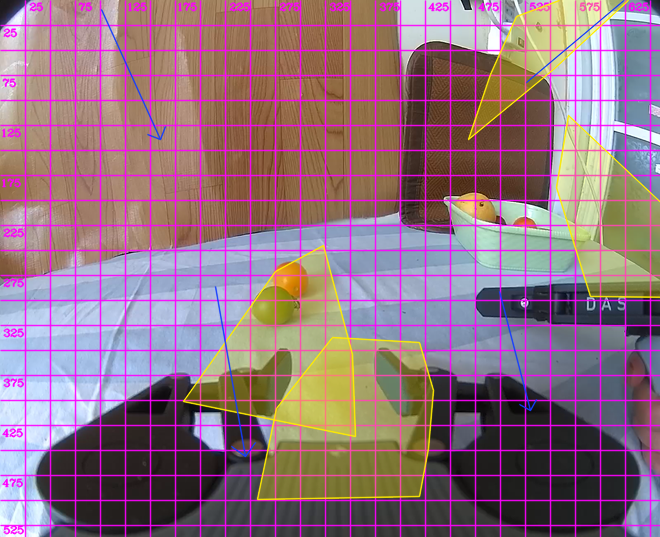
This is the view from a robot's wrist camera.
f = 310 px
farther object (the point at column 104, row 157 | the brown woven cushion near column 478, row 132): The brown woven cushion near column 478, row 132
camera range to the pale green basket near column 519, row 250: 0.294 meters
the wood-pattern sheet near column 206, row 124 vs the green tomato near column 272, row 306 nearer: The green tomato
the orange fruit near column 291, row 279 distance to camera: 0.255 meters
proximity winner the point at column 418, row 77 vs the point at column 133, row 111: The point at column 133, row 111
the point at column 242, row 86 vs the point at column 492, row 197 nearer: The point at column 242, row 86
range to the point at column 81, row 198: 0.338 meters
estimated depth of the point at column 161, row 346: 0.200 meters
